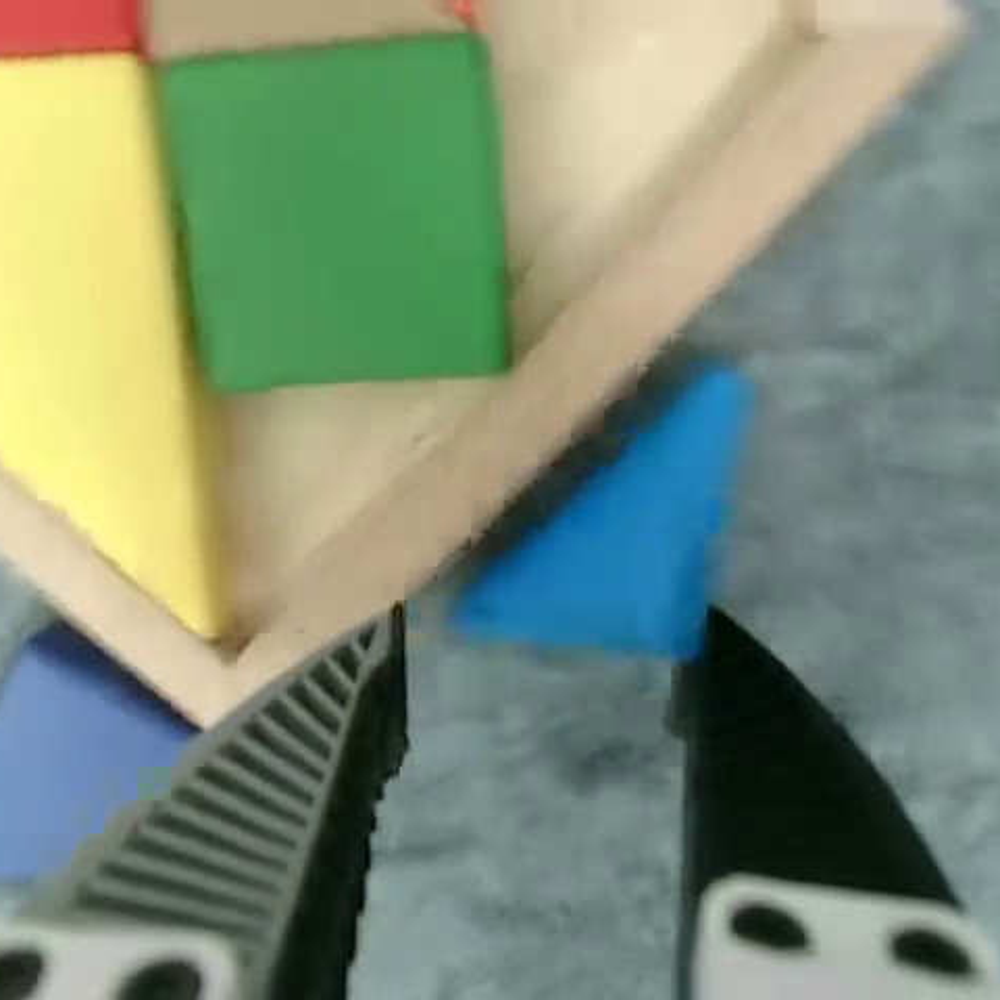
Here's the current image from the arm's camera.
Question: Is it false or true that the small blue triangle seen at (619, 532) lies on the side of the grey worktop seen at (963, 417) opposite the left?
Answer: False.

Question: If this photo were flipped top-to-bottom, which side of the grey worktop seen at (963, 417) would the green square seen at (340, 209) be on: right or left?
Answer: Left.

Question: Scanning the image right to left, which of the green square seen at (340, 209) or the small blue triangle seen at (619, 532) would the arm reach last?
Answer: The green square.

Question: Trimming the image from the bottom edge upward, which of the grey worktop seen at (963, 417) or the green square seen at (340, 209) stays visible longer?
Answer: The green square.

